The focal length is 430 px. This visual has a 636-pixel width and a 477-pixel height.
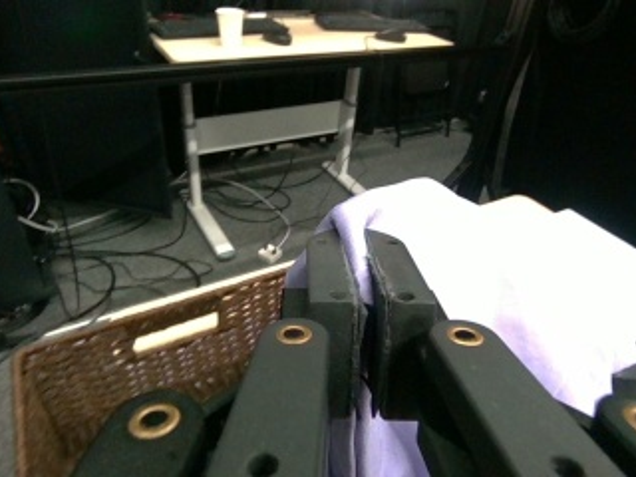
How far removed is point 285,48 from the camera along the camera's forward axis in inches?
49.92

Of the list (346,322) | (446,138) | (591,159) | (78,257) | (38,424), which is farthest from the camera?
(446,138)

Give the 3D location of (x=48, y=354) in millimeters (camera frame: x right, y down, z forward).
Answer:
(-217, 94, 342)

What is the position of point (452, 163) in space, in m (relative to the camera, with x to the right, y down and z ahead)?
(0.761, -0.424, 2.452)

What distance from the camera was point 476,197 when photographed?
1.839 meters

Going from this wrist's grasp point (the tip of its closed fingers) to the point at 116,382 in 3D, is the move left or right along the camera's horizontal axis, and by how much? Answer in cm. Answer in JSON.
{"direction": "left", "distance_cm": 19.9}

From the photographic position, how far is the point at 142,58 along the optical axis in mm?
1251

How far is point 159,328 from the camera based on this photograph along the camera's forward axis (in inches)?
15.28

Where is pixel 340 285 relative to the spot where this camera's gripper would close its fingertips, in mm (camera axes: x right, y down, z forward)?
(-5, 3, -28)

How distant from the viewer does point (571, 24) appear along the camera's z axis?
56.34 inches

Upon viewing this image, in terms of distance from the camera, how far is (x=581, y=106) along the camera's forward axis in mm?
1423

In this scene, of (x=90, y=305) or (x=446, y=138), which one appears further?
(x=446, y=138)

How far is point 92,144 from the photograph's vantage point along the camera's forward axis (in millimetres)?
1479

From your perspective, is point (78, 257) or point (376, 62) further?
point (78, 257)

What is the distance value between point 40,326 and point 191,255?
1.789 ft

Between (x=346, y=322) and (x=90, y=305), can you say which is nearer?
(x=346, y=322)

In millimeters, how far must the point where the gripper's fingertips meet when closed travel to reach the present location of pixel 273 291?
338

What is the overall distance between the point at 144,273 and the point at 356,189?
102.8 centimetres

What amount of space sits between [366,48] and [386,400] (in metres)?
1.406

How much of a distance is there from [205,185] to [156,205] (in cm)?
44.7

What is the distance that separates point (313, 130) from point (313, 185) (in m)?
0.270

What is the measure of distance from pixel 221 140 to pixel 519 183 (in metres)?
1.205

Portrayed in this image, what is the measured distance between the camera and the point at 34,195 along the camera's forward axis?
55.80 inches

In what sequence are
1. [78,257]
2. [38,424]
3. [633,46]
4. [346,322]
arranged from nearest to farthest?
[346,322]
[38,424]
[633,46]
[78,257]

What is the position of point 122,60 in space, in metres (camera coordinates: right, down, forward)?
(-0.581, -0.528, 1.260)

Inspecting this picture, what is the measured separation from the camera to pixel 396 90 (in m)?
2.529

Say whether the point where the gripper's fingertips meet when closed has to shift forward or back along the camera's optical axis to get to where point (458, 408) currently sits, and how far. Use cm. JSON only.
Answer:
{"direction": "back", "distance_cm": 5.3}
